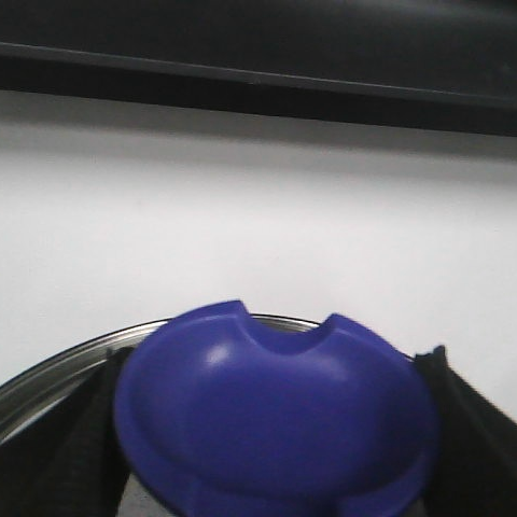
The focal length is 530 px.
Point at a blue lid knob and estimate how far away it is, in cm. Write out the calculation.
Location: (247, 419)
Endpoints: (115, 409), (434, 409)
Span in the image = 434 - 115 = 319 px
Actual span ≈ 5.7 cm
Depth = focal length × actual span / span in the image = 530 × 5.7 / 319 = 9.5 cm
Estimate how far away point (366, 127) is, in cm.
37.9
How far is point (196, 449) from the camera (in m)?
0.10
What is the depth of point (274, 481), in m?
0.09
